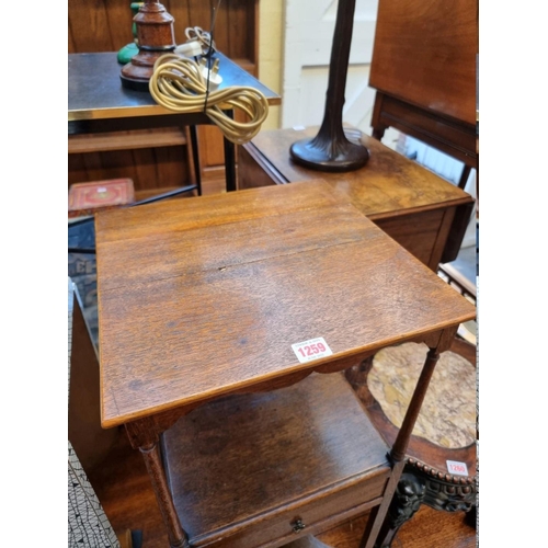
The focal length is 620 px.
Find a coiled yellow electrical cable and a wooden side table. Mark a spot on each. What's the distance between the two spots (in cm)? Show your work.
Coiled yellow electrical cable: pixel (195, 98), depth ≈ 99.6 cm
Wooden side table: pixel (374, 191), depth ≈ 116.6 cm
Offset in the image plane ≈ 34.1 cm
Depth offset = 116.6 − 99.6 = 17.0 cm
Distance = √(offset in the image plane² + depth offset²) = √(34.1² + 17.0²) = 38.1 cm
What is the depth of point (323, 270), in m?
0.79
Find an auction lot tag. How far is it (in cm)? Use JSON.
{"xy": [311, 350], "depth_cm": 69.4}
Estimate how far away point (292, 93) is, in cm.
204.5
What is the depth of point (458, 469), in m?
0.99
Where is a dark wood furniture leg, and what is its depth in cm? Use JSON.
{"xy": [229, 159], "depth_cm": 122.0}
